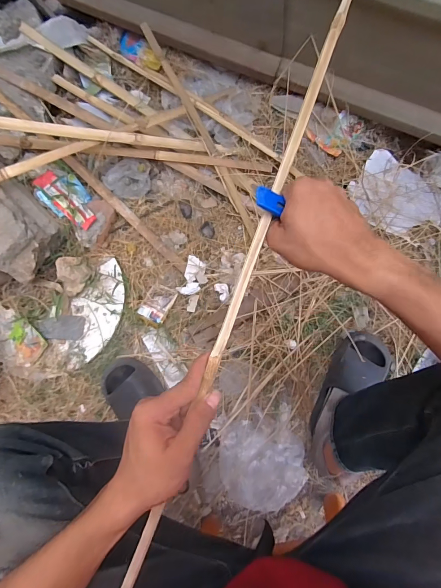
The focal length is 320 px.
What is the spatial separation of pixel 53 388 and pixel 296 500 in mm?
623

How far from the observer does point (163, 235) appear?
34.19 inches

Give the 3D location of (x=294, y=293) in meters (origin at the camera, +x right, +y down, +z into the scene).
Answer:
(0.184, -0.002, 0.776)

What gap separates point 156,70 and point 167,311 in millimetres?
706

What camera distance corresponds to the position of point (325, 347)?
770 mm

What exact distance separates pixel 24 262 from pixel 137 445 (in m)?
0.618

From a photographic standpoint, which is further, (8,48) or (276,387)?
(8,48)

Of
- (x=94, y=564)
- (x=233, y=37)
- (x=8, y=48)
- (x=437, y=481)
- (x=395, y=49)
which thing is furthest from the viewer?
(x=8, y=48)

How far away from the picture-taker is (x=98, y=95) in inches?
36.69

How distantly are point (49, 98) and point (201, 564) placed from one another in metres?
1.074

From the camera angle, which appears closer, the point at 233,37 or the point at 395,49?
the point at 395,49

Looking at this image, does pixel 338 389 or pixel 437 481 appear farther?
pixel 338 389

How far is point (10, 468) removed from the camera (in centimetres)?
34.1

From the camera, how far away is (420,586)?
33.5 cm

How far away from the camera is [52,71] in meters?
0.937

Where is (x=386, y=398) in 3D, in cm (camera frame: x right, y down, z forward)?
(26.1, 16.2, 49.1)

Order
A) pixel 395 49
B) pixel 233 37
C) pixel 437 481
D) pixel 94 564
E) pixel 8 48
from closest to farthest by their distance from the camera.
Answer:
pixel 94 564 < pixel 437 481 < pixel 395 49 < pixel 233 37 < pixel 8 48

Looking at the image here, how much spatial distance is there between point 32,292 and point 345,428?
787 mm

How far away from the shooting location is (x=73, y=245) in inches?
32.71

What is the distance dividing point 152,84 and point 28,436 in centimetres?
94.5

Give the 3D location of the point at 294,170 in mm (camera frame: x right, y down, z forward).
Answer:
(202, -332, 851)

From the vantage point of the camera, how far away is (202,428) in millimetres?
308

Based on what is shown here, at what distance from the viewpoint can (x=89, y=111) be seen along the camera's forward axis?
89.1 centimetres
